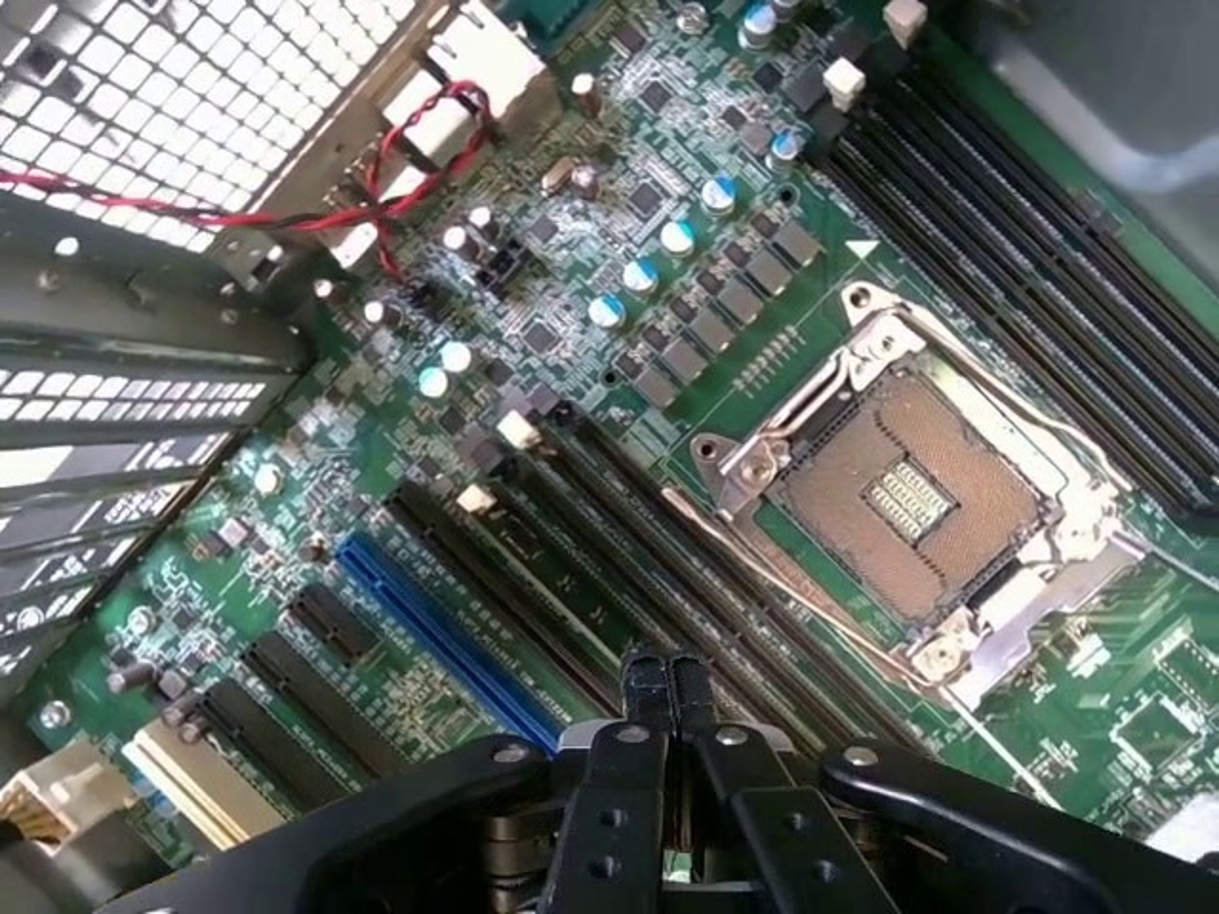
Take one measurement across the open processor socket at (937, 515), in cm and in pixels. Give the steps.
Actual size ≈ 8.5 cm
Edge pixels: (803, 381), (1041, 619)
Size in pixels = √((1041 − 803)² + (619 − 381)²) = 337 px
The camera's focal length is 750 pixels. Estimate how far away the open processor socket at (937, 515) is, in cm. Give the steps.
Depth = focal length × actual size ÷ size in pixels = 750 × 8.5 ÷ 337 = 18.9 cm
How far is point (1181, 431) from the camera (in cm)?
18.7
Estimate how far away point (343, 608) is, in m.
0.213
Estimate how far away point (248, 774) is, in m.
0.220
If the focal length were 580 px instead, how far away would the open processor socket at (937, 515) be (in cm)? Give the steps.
Depth = focal length × actual size ÷ size in pixels = 580 × 8.5 ÷ 337 = 14.6 cm
